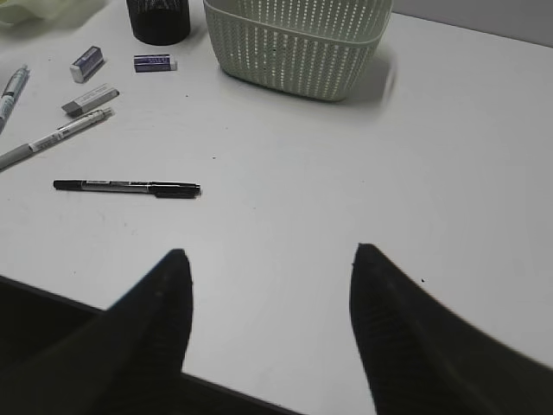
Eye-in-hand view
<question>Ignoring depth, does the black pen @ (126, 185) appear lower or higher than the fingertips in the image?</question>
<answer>higher</answer>
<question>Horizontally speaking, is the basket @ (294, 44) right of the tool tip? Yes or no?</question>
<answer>yes</answer>
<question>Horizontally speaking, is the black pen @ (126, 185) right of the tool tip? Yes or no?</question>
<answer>no</answer>
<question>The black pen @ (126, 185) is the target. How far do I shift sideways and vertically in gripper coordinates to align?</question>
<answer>left 13.7 centimeters and down 9.0 centimeters</answer>
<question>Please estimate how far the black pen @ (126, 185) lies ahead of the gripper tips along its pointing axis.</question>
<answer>27.7 centimeters</answer>
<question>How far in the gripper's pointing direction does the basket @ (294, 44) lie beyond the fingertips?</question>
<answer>37.5 centimeters</answer>
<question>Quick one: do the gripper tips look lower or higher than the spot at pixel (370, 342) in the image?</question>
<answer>higher</answer>
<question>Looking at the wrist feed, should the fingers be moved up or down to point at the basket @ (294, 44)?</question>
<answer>up</answer>
